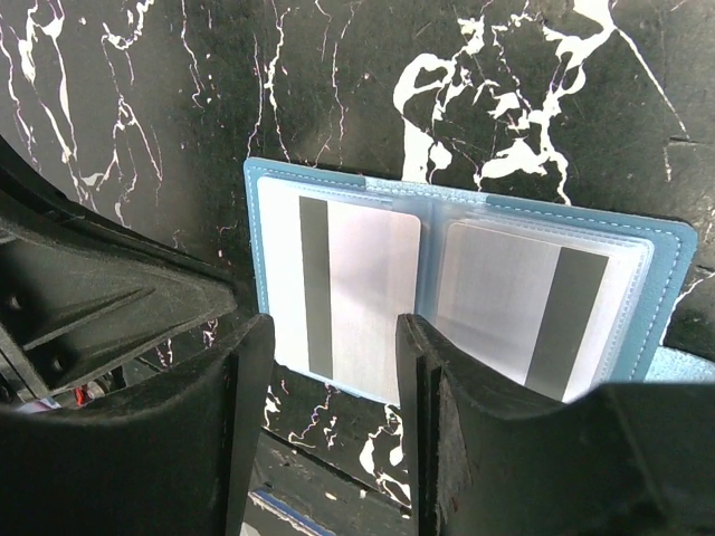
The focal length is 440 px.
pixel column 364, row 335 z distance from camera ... 7 inches
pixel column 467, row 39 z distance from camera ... 5 inches
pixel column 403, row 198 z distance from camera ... 6 inches
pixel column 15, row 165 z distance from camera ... 7 inches
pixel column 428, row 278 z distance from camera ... 6 inches
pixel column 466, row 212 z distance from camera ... 6 inches
